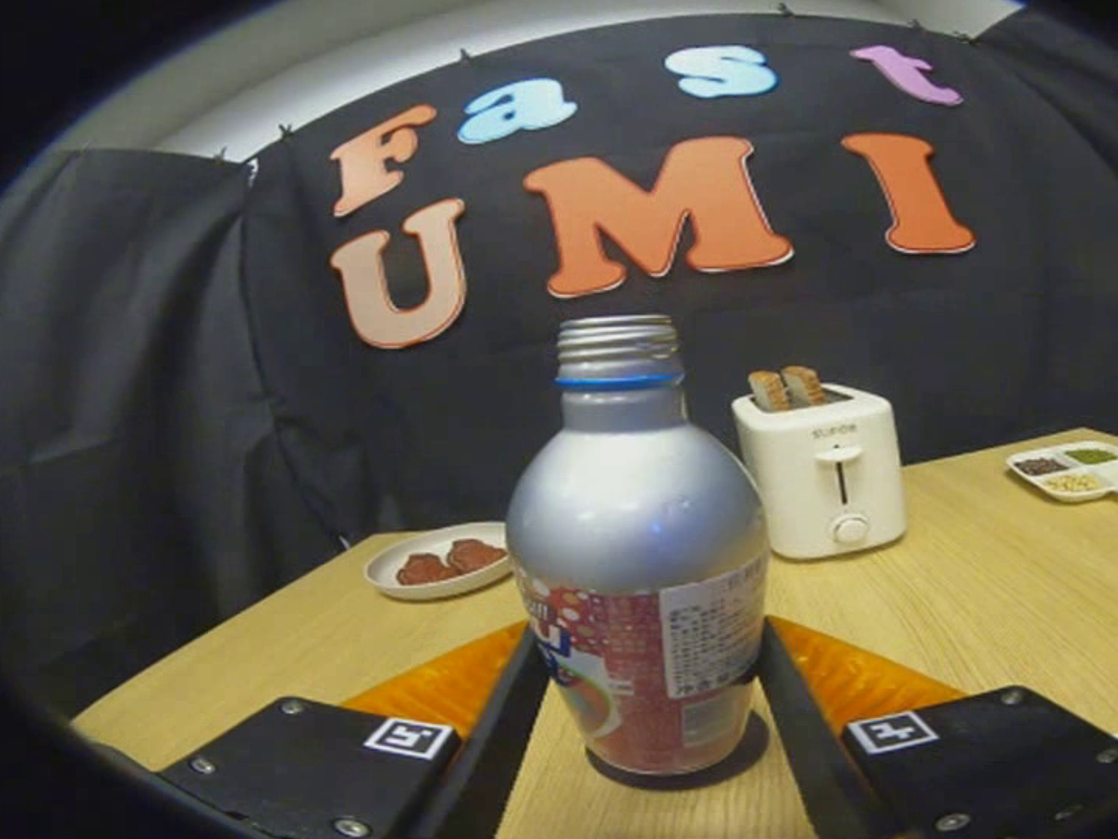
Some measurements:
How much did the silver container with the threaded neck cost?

Can't tell from the photo

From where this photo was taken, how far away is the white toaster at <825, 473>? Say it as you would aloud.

seventeen inches

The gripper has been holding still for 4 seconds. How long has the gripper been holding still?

4 seconds

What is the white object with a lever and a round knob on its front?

A toaster

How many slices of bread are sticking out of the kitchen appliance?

There are two slices of bread.

